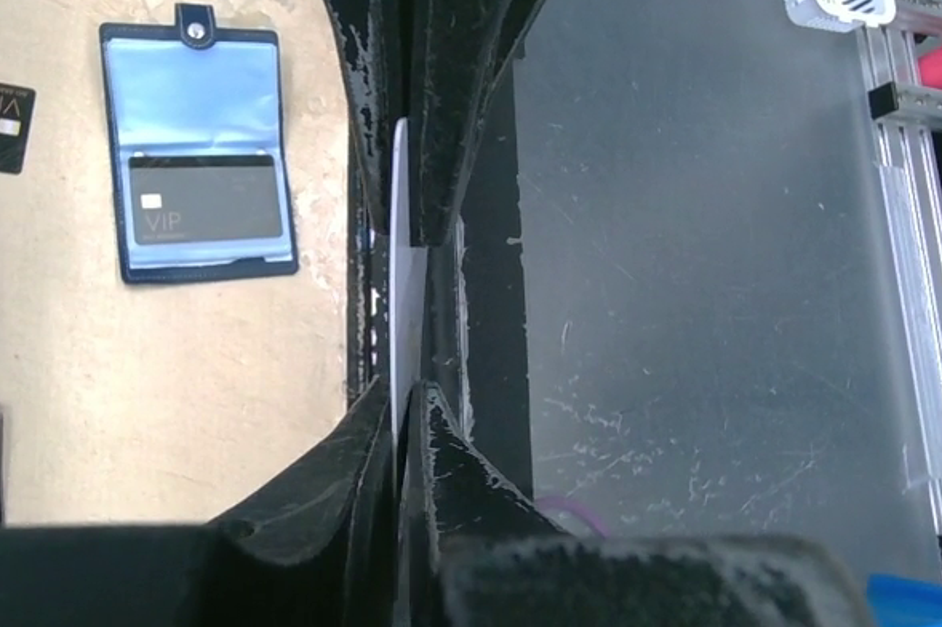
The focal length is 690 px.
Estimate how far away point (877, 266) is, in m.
0.63
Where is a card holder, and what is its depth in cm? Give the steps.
Pixel: (189, 72)
Endpoints: (185, 4), (211, 280)
Apparent size = √((211 - 185)² + (280 - 4)²) = 277 px
True size ≈ 16.3 cm
Distance from the camera = focal length × true size / apparent size = 690 × 16.3 / 277 = 40.6 cm
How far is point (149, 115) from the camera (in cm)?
40.6
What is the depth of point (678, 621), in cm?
3.0
